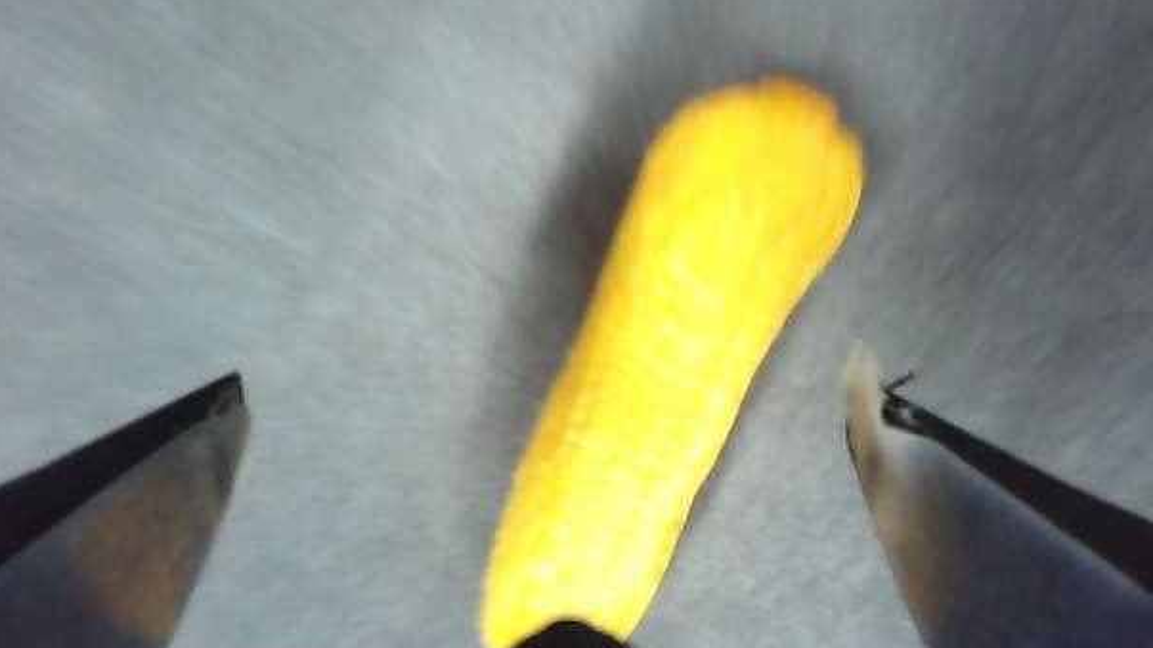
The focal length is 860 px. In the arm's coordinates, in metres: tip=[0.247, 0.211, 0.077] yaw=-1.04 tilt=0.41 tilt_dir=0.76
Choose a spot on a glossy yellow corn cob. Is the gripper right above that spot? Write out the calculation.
Glossy yellow corn cob: at (685, 371)
Spot straight below the gripper: (568, 376)
Error right in the picture ~ 0.021 m
Error up in the picture ~ 0.002 m
Picture right, in the arm's axes = (cos(yaw), sin(yaw)) = (cos(-1.04), sin(-1.04)) = (0.506, -0.862)
Picture up, in the arm's axes = (-sin(yaw), cos(yaw)) = (0.862, 0.506)
Move = error right * picture right + error up * picture up = 0.021 * (0.506, -0.862) + 0.002 * (0.862, 0.506) = (0.012, -0.017) m
New position = tip + move = (0.247, 0.211) + (0.012, -0.017) = (0.259, 0.194) m
Distance to move = sqrt(0.012**2 + (-0.017)**2) = 0.021 m
Lined up (within 0.02 m)? 0.021 >= 0.02, so no
